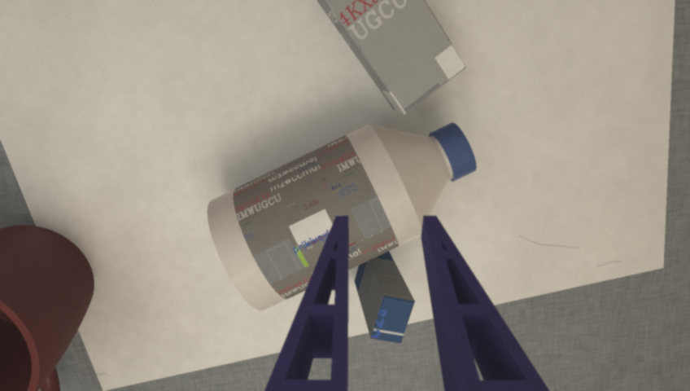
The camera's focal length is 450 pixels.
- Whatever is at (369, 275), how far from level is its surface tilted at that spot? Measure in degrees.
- 90°
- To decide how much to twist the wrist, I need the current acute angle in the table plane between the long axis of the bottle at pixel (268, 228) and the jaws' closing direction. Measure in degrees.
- 24°
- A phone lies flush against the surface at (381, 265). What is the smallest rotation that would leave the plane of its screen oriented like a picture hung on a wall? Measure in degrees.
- 0°
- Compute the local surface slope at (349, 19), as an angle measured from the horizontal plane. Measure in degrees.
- 0°
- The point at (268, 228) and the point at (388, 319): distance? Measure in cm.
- 7.9 cm
